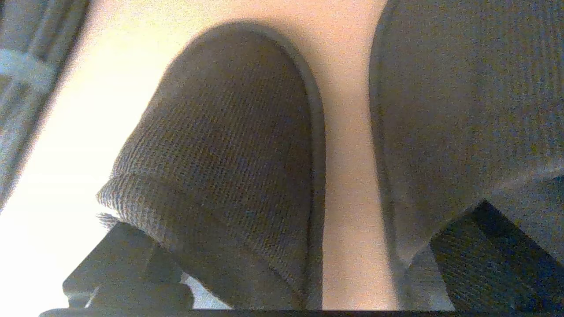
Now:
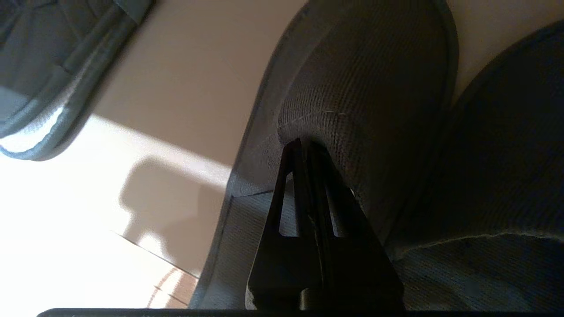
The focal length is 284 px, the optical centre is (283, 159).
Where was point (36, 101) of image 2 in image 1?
out of view
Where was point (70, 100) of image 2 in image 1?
out of view
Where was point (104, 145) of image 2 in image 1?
[29, 221]
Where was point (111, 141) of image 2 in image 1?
[36, 216]
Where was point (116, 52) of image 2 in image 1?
[29, 122]
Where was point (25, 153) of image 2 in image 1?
out of view
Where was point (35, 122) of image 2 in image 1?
out of view
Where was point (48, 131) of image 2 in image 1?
out of view
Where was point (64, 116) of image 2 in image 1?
out of view
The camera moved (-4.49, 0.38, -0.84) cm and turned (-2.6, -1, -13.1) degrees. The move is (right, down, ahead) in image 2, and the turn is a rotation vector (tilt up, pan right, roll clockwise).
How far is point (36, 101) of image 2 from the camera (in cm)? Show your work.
Same point in image 1: out of view, so can't triangulate
Depth by eye ≈ 20.1 cm
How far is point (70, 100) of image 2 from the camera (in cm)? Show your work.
Same point in image 1: out of view, so can't triangulate
Depth by eye ≈ 20.9 cm
